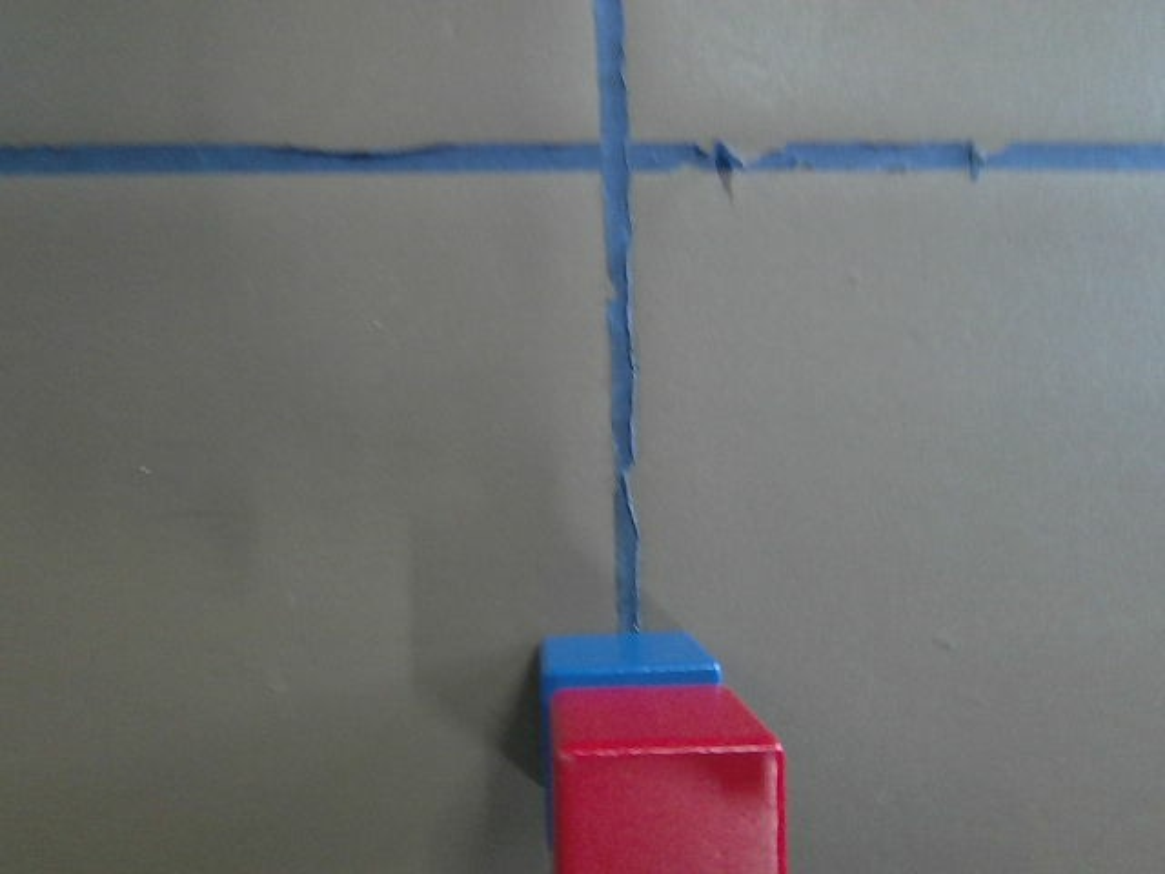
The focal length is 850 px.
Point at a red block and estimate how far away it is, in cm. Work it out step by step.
Position in the image: (668, 772)
Edges: (554, 780), (783, 780)
Span in the image = 783 - 554 = 229 px
True span ≈ 4.9 cm
Depth = focal length * true span / span in the image = 850 * 4.9 / 229 = 18.2 cm
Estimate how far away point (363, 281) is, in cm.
27.8
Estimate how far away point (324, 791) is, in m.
0.271
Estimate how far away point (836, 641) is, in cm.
28.4
